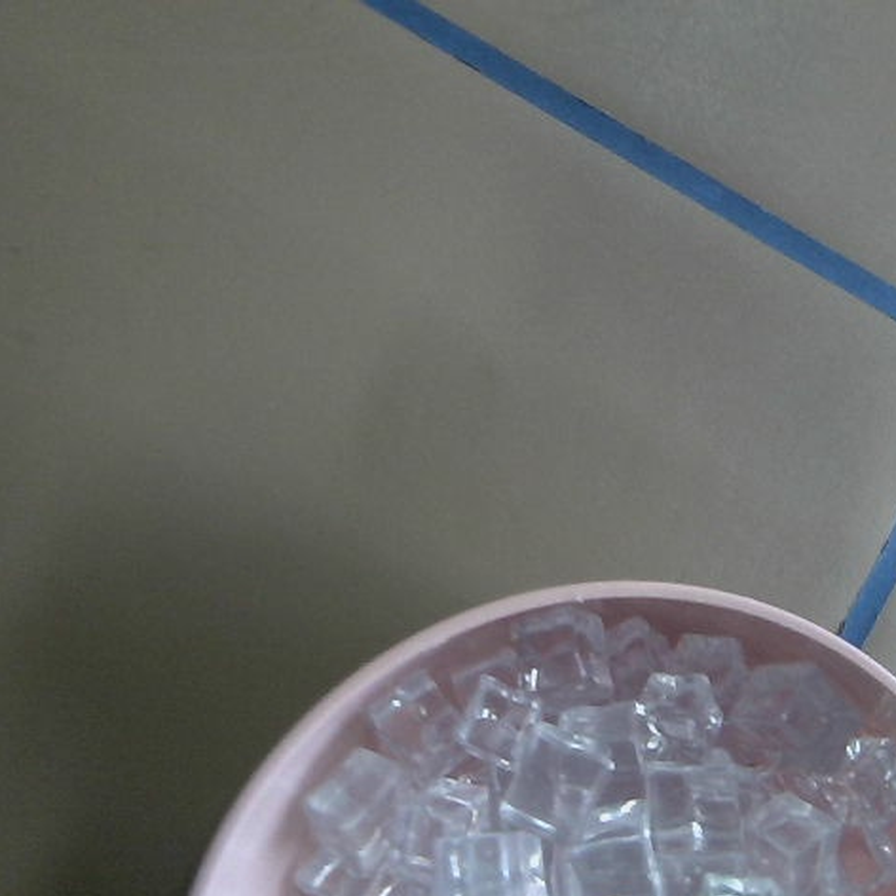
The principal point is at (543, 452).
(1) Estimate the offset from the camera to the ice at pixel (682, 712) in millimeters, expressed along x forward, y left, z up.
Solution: 241, -38, -72
